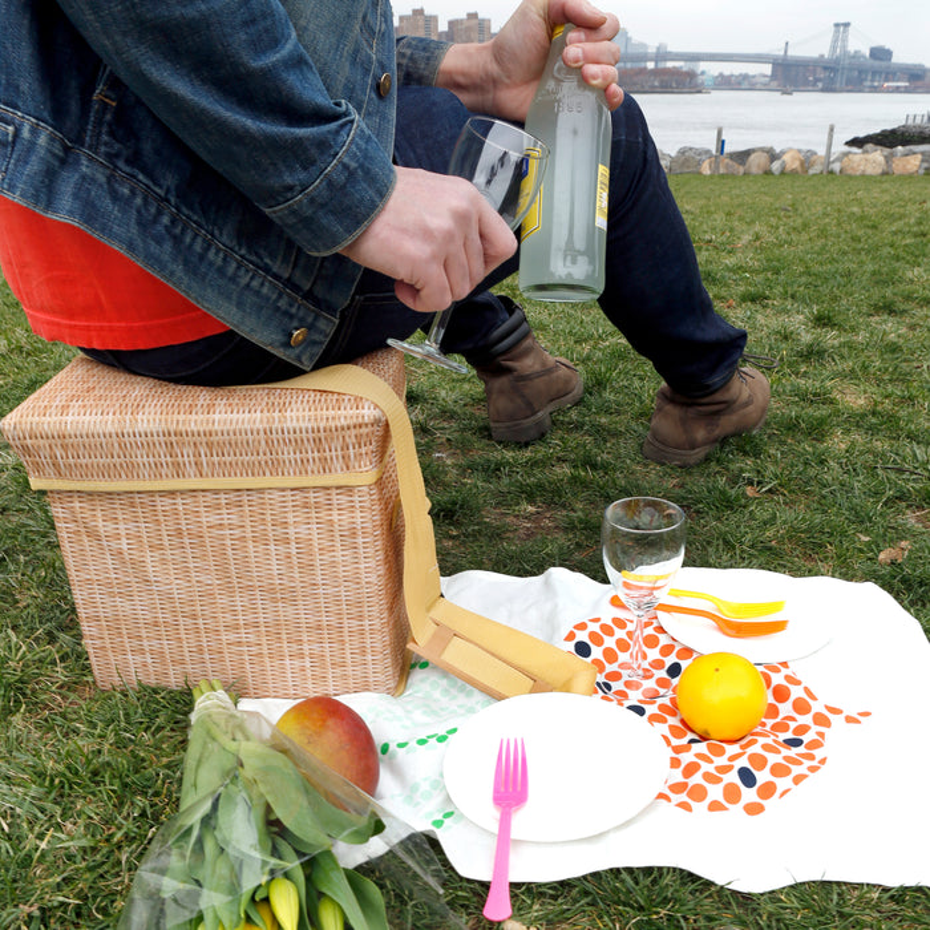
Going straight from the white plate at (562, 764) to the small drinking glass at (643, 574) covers 167 mm.
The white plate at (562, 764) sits 1042 mm from the camera.
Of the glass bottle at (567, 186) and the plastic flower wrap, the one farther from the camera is the glass bottle.
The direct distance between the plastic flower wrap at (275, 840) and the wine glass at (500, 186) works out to 527 mm.
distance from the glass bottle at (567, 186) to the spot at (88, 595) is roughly 562 mm
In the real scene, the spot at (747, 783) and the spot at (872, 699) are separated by 160 mm, point to point.
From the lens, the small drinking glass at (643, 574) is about 1088 mm away.
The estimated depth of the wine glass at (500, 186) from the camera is 1062 mm.
